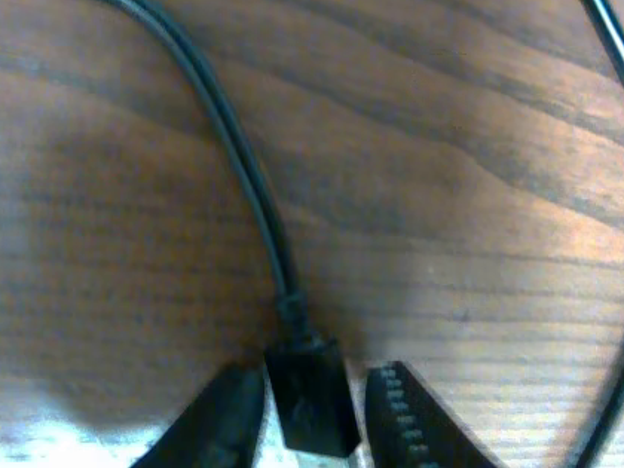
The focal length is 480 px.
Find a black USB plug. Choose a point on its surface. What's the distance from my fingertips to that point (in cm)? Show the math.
Where the fingertips would meet: at (309, 390), depth ~ 9.5 cm
Black USB plug: at (305, 366), depth ~ 9.1 cm
Ahead = object depth - fingertip depth = 9.1 - 9.5 = -0.4 cm
Right of the fingertips ~ -0.1 cm
Down from the fingertips ~ -0.6 cm
Distance = sqrt(ahead**2 + right**2 + down**2) = sqrt((-0.4)**2 + (-0.1)**2 + (-0.6)**2) = 0.7 cm
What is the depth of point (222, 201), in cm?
9.0
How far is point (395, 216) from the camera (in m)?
0.100
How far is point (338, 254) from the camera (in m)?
0.098
